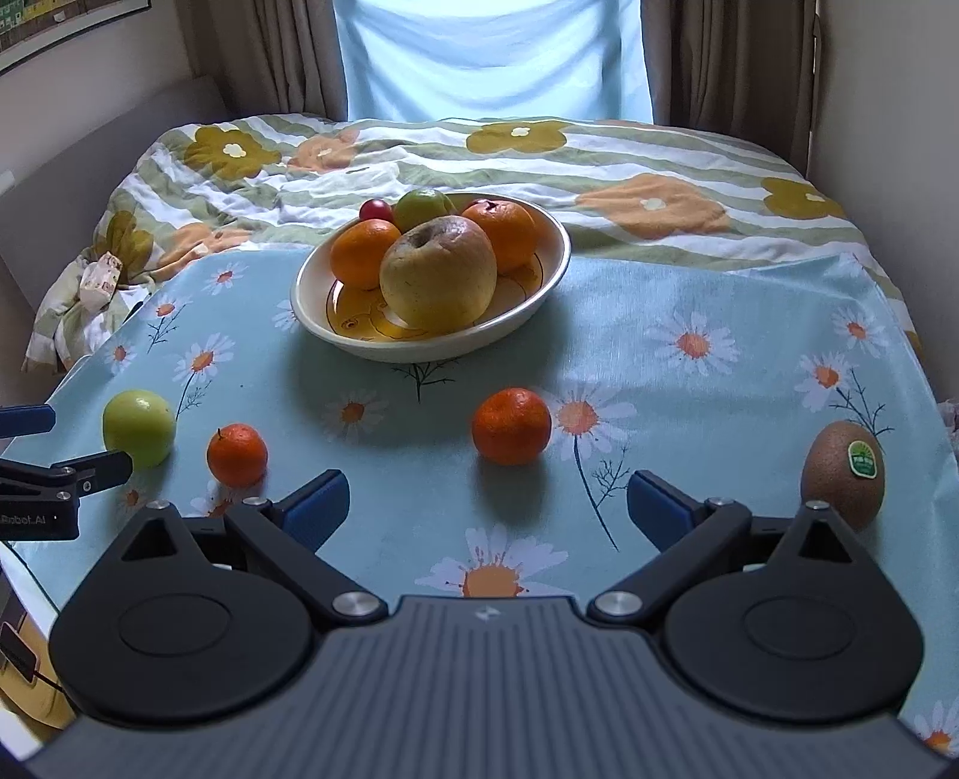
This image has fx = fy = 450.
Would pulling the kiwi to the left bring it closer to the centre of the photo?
Yes
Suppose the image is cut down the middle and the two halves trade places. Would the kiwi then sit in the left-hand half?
Yes
